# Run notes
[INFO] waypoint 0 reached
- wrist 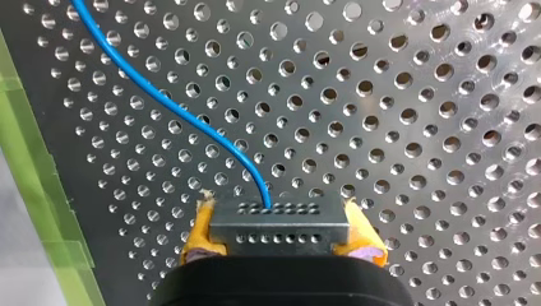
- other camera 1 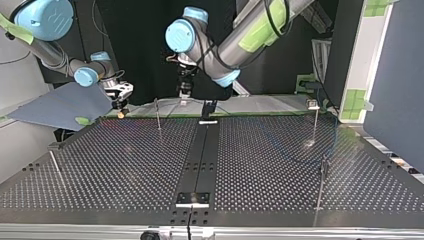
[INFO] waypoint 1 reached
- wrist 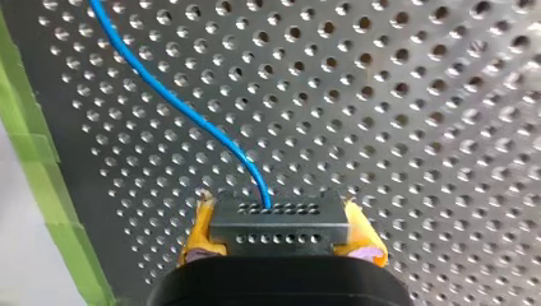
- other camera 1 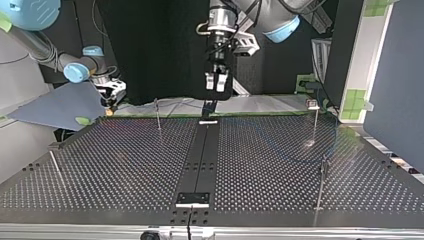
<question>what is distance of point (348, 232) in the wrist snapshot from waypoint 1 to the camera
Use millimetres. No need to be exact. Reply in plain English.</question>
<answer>Point (348, 232) in the wrist snapshot from waypoint 1 appears at a camera distance of 112 millimetres.</answer>
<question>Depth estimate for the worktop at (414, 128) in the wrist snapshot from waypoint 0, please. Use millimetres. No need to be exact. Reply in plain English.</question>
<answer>From the lens, the worktop at (414, 128) in the wrist snapshot from waypoint 0 is about 214 millimetres away.</answer>
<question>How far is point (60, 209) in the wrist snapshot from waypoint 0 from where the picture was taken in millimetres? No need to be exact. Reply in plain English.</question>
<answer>The camera is separated from point (60, 209) in the wrist snapshot from waypoint 0 by 295 millimetres.</answer>
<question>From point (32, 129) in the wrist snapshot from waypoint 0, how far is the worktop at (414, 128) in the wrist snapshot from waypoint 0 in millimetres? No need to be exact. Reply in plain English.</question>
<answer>The 3D distance between point (32, 129) in the wrist snapshot from waypoint 0 and the worktop at (414, 128) in the wrist snapshot from waypoint 0 comes to 255 millimetres.</answer>
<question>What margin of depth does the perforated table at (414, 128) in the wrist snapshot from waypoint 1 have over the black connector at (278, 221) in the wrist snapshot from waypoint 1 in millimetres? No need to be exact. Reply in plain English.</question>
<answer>From the viewpoint, the perforated table at (414, 128) in the wrist snapshot from waypoint 1 is farther than the black connector at (278, 221) in the wrist snapshot from waypoint 1 by approximately 128 millimetres.</answer>
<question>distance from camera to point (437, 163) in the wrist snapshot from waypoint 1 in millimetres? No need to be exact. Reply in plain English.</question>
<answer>Measured from the camera, point (437, 163) in the wrist snapshot from waypoint 1 is 248 millimetres away.</answer>
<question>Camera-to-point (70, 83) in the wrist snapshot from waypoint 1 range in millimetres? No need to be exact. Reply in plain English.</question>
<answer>The depth at point (70, 83) in the wrist snapshot from waypoint 1 is 282 millimetres.</answer>
